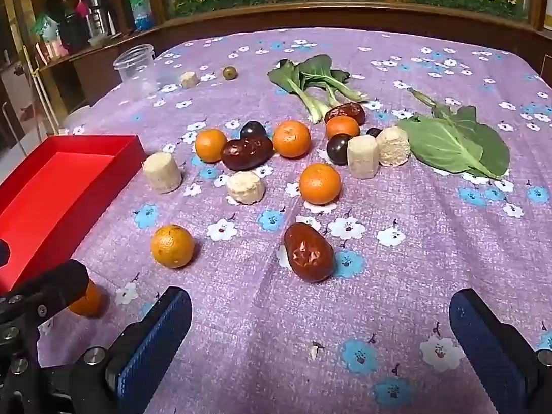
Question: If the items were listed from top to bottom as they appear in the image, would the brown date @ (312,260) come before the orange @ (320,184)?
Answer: no

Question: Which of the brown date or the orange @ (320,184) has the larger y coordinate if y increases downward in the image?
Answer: the brown date

